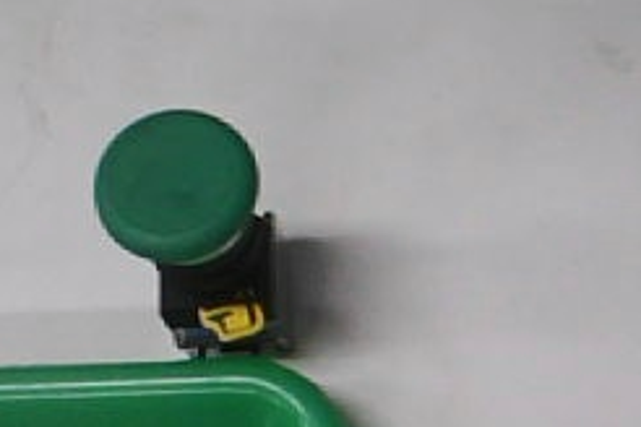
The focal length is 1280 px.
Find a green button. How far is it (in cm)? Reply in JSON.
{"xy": [178, 180], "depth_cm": 29.6}
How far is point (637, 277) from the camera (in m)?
0.36
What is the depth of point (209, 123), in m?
0.30
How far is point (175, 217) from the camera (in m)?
0.29
